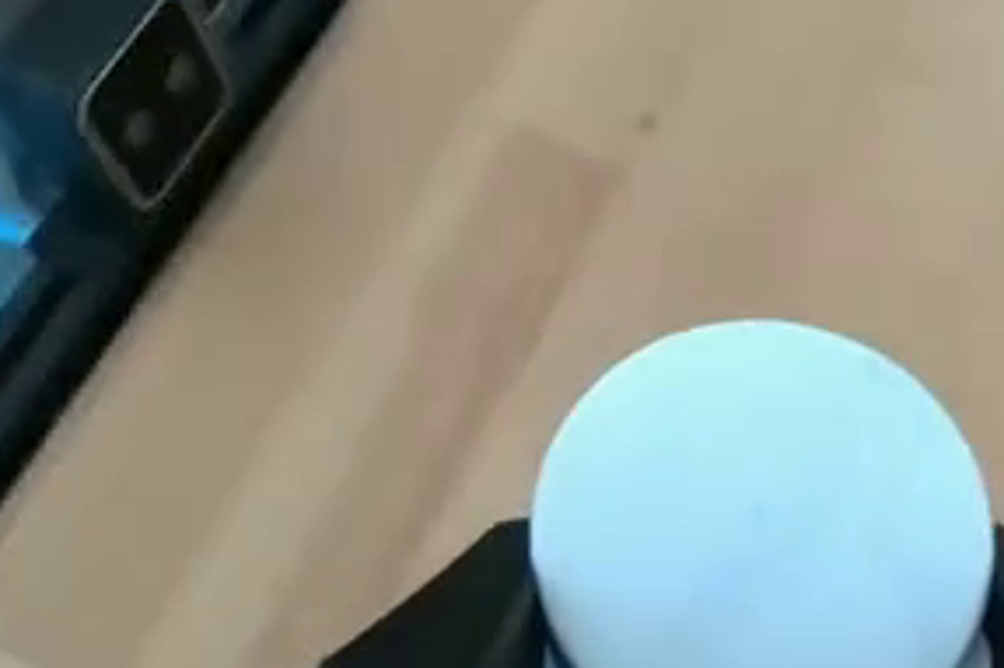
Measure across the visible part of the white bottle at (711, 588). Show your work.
Actual size ≈ 3.6 cm
Endpoints: (545, 597), (992, 573)
Size in pixels = √((992 - 545)² + (597 - 573)²) = 448 px
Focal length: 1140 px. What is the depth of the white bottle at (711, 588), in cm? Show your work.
Depth = focal length · actual size / size in pixels = 1140 · 3.6 / 448 = 9.2 cm
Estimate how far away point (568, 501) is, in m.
0.096
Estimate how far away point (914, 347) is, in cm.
29.4
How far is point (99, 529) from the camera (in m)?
0.267
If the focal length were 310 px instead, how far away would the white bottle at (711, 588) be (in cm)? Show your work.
Depth = focal length · actual size / size in pixels = 310 · 3.6 / 448 = 2.5 cm
